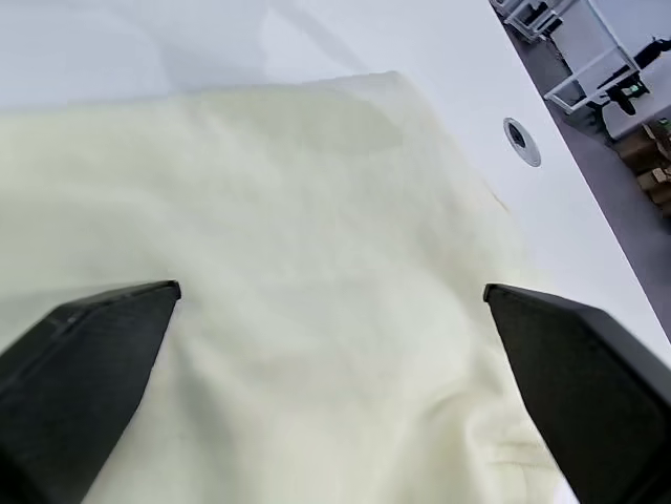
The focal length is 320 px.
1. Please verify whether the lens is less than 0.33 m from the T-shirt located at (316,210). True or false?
true
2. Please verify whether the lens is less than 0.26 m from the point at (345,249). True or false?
true
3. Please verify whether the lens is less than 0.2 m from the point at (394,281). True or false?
true
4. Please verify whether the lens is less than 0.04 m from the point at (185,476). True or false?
false
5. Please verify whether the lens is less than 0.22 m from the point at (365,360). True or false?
true
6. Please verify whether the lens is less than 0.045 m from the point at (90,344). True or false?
false
